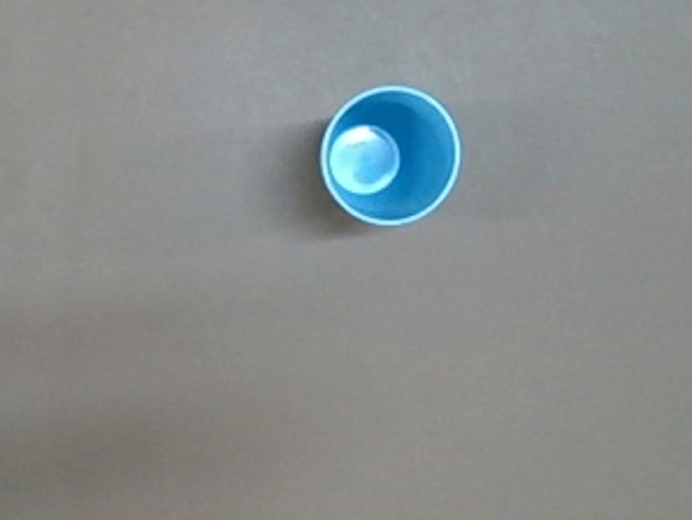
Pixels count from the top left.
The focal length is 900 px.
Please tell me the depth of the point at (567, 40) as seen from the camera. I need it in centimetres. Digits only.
63.5
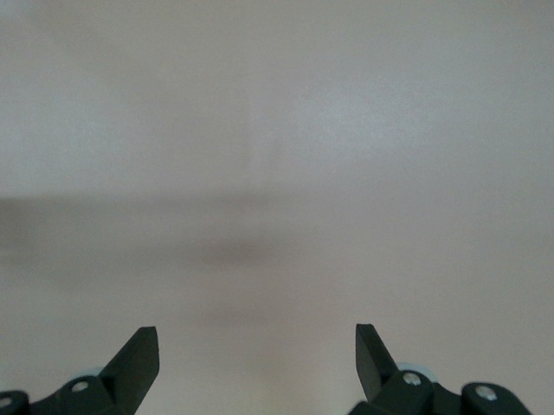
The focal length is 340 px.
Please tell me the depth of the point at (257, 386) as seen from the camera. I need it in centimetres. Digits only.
66.2
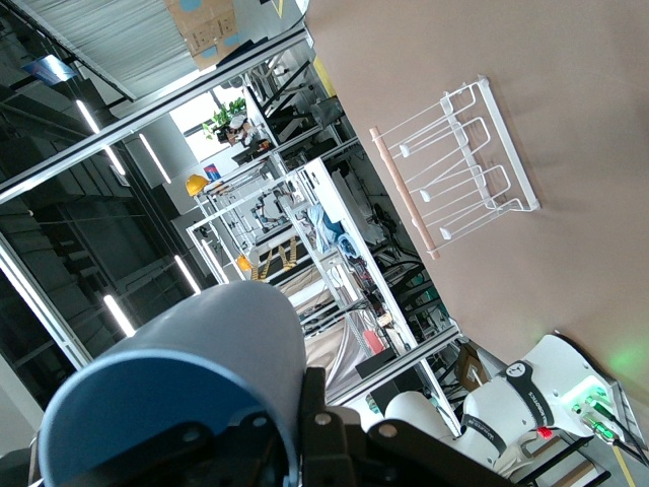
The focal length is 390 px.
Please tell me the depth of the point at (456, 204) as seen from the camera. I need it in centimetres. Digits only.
83.2
